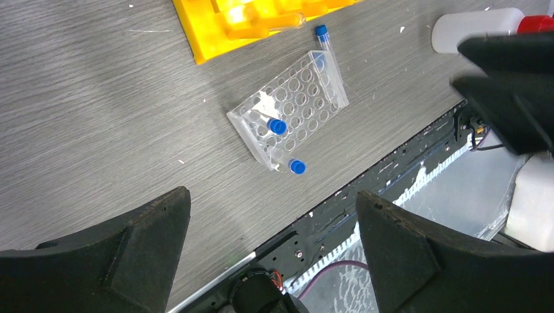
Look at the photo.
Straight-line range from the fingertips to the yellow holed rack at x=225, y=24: nineteen centimetres.
